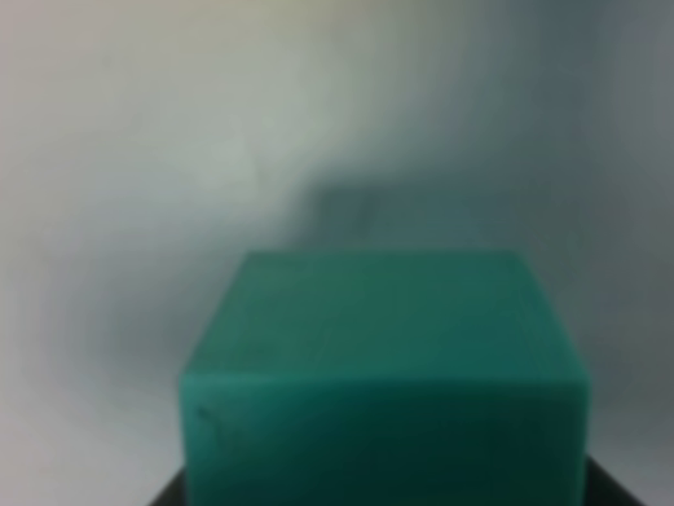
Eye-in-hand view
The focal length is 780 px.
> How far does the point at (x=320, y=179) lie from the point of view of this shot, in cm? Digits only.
15.1
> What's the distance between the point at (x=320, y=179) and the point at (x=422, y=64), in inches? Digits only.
1.1
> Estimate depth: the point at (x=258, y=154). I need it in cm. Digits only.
15.1
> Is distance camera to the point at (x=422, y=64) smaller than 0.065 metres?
No.
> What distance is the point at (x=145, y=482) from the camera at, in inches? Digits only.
6.6
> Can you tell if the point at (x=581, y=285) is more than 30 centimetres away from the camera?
No.
